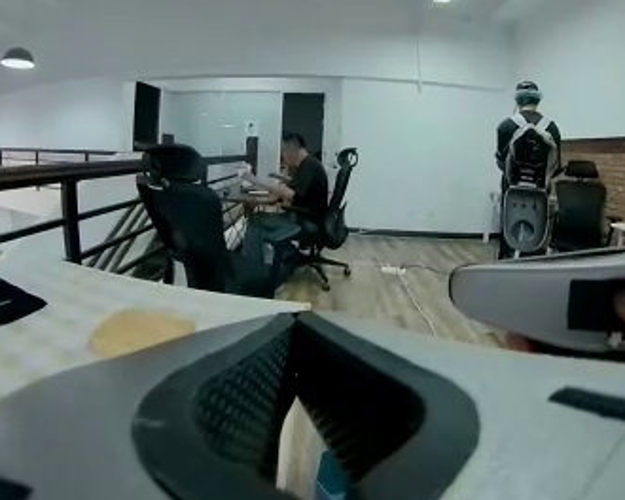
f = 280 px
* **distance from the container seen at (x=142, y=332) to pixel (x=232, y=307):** 0.21 m
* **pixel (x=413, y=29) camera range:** 3.07 m
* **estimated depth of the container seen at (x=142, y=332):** 0.50 m
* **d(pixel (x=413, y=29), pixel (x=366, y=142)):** 1.76 m
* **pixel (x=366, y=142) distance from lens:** 3.75 m
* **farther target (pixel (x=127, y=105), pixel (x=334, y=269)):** Pixel (x=127, y=105)
